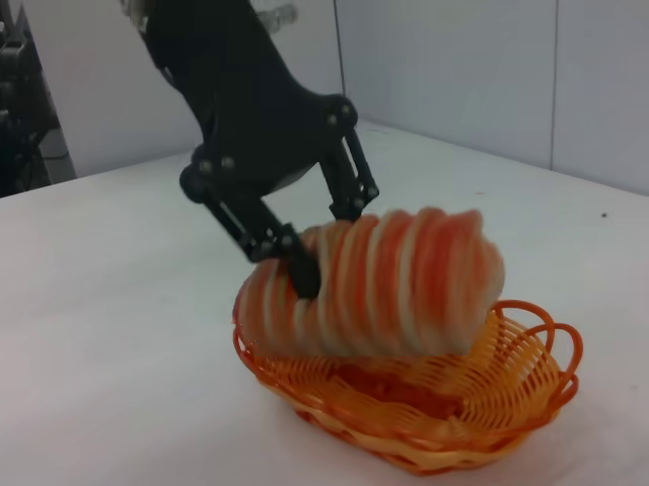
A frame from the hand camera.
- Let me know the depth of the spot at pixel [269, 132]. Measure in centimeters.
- 23.7 cm
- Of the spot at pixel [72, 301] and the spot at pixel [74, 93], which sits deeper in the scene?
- The spot at pixel [74, 93]
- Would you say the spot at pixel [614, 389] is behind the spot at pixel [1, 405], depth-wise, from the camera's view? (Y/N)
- N
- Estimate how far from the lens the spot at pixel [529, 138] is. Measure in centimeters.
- 63.2 cm
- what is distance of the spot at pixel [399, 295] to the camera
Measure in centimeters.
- 24.1 cm
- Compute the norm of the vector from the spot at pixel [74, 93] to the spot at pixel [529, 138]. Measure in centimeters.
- 55.5 cm
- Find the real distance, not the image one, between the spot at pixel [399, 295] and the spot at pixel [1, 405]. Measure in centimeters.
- 26.2 cm
